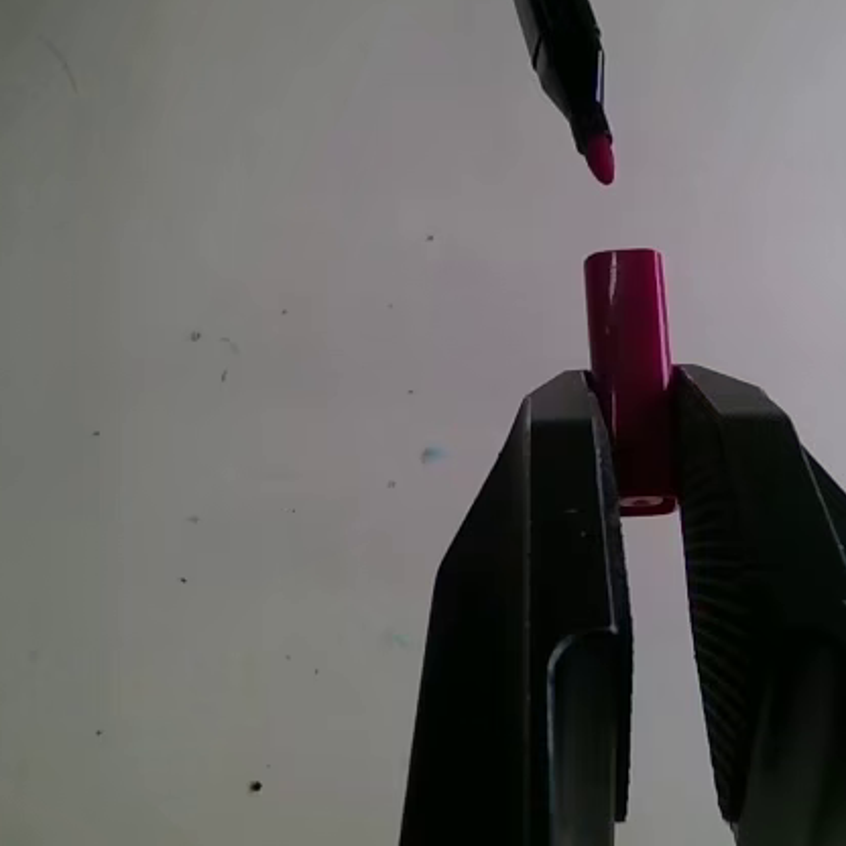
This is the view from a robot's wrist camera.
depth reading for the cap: 3.9 inches.
